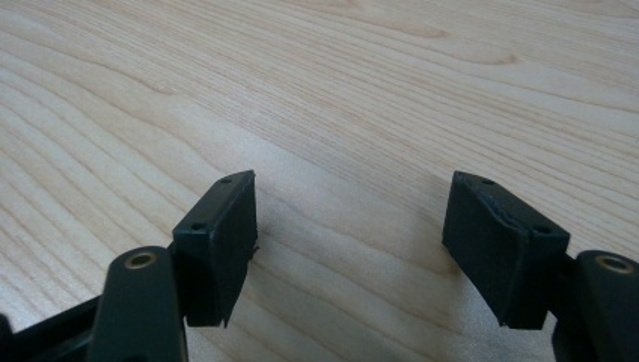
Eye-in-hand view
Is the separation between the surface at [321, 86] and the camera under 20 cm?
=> Yep
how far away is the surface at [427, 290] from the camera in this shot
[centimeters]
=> 9.8 cm
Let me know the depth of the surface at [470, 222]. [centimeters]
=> 7.9 cm
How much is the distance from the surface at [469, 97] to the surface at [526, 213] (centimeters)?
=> 8.1 cm
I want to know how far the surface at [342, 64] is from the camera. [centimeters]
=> 14.6 cm
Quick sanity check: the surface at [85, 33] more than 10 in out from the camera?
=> Nope
